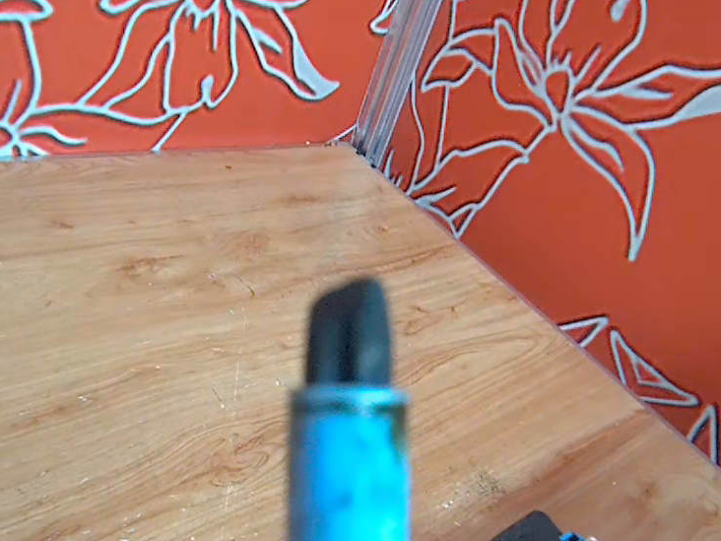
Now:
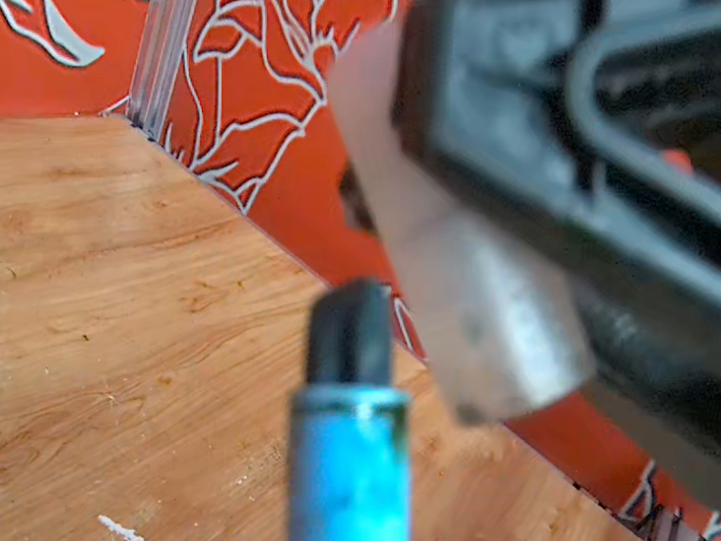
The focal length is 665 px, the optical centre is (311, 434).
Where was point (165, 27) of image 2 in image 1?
[397, 59]
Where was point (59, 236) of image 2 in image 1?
[291, 257]
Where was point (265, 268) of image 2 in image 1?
[478, 294]
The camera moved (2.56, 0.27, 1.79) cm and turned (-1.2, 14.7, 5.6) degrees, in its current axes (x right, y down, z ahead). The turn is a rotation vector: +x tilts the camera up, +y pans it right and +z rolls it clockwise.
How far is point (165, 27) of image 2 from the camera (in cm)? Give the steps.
In image 1: (397, 59)
Lens distortion: small, but non-square pixels can throw off triangulation
Depth ≈ 76.1 cm
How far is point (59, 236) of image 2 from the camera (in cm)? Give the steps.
In image 1: (291, 257)
Lens distortion: small, but non-square pixels can throw off triangulation
Depth ≈ 54.8 cm
